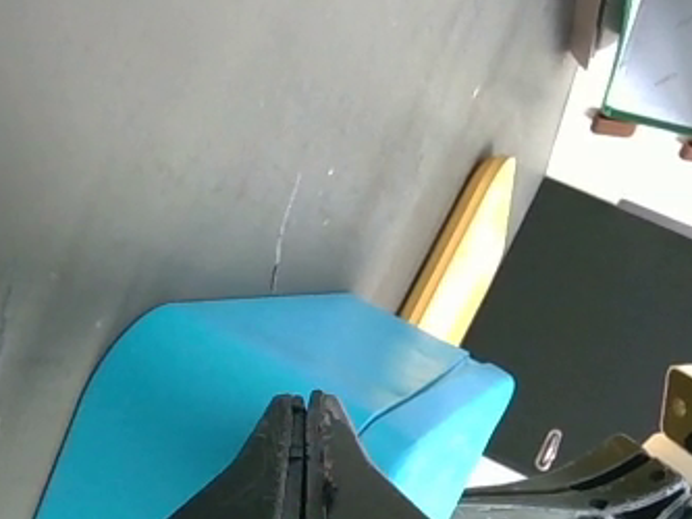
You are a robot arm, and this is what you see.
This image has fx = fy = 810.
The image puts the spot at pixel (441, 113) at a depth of 0.333 metres.
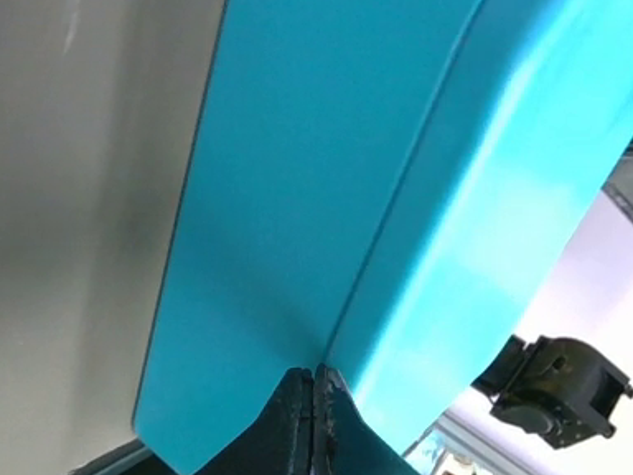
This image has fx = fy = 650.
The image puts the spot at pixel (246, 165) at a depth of 0.144 metres.
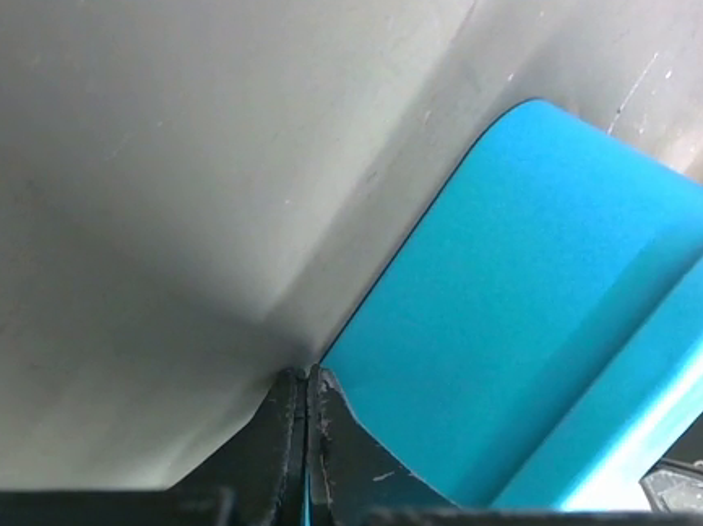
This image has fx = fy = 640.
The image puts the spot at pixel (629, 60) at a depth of 0.179 metres.
